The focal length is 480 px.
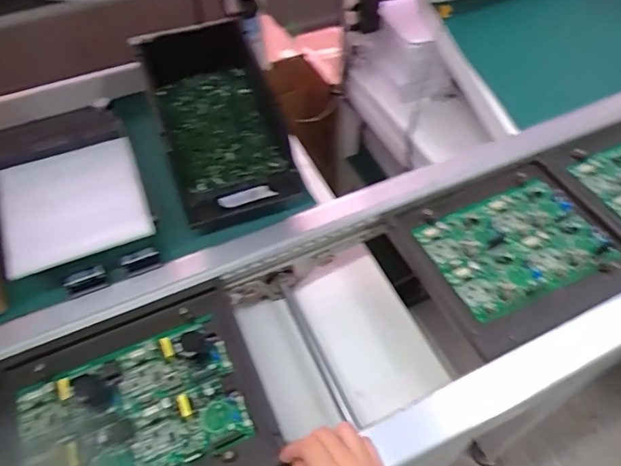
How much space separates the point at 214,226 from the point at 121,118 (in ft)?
0.607

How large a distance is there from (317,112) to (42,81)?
2.029 ft

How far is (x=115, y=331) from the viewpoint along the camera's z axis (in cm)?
56.4

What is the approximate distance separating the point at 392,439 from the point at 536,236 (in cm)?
32.7

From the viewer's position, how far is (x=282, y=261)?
63.7cm

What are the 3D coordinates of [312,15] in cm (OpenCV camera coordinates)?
(0.6, -56.8, 123.4)

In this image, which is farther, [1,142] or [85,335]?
[1,142]

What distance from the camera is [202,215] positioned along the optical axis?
60.8cm

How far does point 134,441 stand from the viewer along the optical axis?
49.1cm

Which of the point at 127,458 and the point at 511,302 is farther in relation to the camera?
the point at 511,302

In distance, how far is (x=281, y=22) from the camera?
1209 mm

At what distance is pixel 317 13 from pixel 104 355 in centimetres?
101.7

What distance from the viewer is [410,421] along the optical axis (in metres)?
0.494

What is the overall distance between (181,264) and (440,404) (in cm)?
34.4

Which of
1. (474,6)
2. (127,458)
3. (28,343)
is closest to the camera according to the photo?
(127,458)

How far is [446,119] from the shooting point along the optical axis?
3.167ft

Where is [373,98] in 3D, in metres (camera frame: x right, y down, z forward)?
(0.136, -0.289, 1.022)

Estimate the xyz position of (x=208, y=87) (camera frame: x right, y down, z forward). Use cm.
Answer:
(-14.3, -20.5, 67.4)

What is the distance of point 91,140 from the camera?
603mm

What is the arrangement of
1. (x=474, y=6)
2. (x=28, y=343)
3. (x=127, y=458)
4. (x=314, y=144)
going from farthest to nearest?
(x=314, y=144) → (x=474, y=6) → (x=28, y=343) → (x=127, y=458)

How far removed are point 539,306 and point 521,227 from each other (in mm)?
119

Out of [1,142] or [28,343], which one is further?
[1,142]

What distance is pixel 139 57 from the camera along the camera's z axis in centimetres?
65.6
